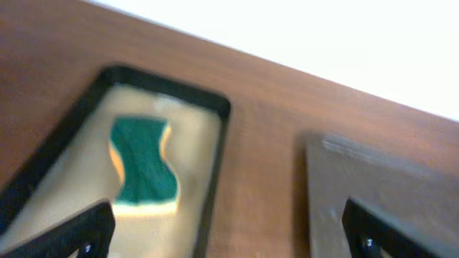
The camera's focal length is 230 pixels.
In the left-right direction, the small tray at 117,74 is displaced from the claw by 16.6 cm to the left.
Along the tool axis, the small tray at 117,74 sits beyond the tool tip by 27.3 cm.
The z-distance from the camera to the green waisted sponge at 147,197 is 23.6 cm.
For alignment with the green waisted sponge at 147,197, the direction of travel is left.
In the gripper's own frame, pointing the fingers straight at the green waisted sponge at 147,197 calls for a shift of 8.3 cm to the left and 9.4 cm down.
